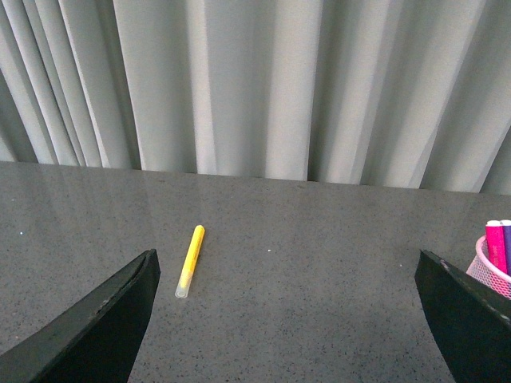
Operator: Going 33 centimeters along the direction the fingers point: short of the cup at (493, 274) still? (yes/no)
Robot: No
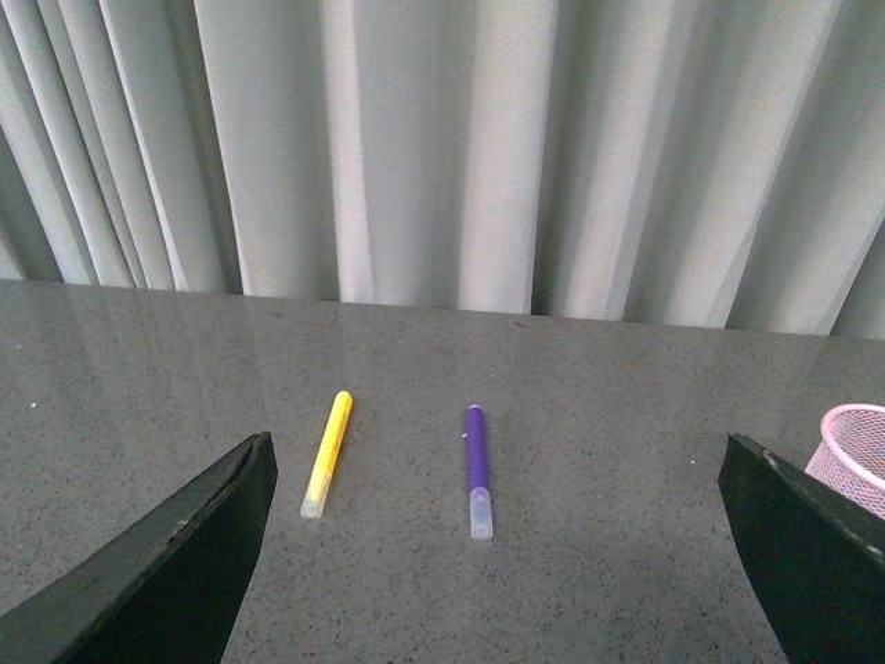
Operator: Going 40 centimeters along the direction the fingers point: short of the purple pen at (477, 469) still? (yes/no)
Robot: No
